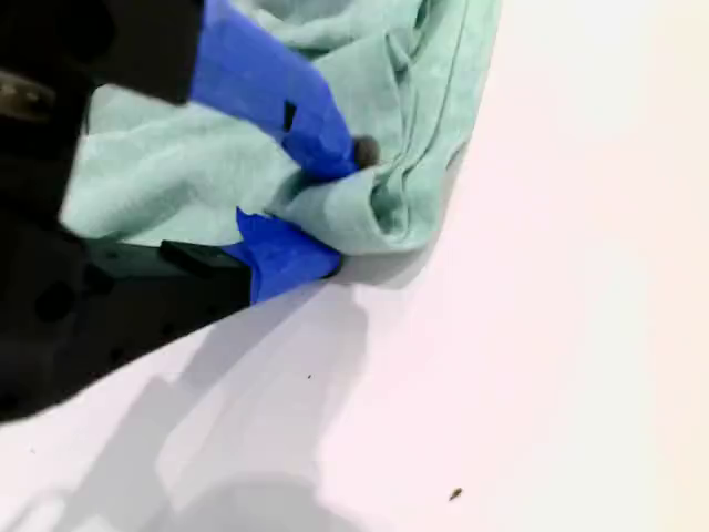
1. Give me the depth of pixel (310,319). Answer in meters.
roughly 0.144 meters
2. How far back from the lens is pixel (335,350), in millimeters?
roughly 136 millimeters
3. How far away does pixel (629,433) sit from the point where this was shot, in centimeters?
roughly 10.3 centimeters
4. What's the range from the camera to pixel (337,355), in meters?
roughly 0.135 meters
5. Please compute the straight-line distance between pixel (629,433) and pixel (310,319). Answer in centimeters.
roughly 8.7 centimeters
